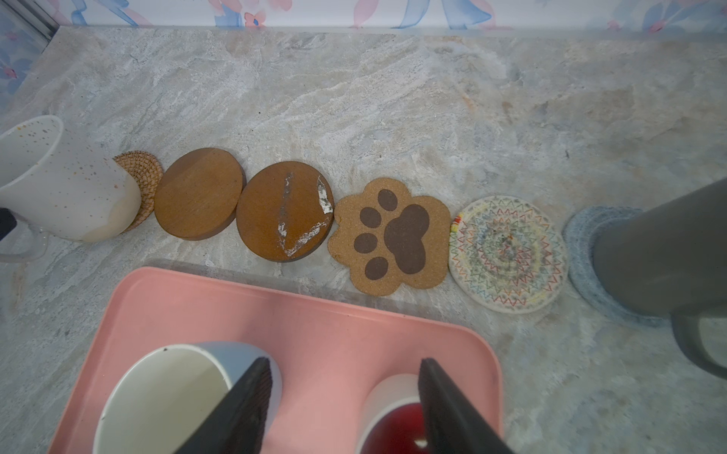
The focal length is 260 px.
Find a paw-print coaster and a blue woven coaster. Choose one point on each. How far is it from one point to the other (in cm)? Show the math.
Paw-print coaster: pixel (390, 240), depth ≈ 26.7 cm
Blue woven coaster: pixel (592, 220), depth ≈ 24.7 cm
Gap across the image ≈ 19.4 cm
Depth gap = 26.7 - 24.7 = 2.0 cm
Distance = sqrt(gap across the image^2 + depth gap^2) = sqrt(19.4^2 + 2.0^2) = 19.5 cm
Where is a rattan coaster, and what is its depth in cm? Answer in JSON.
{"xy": [140, 163], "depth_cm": 33.6}
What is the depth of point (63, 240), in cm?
31.6
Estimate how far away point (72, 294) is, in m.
0.291
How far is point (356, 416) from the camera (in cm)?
22.1
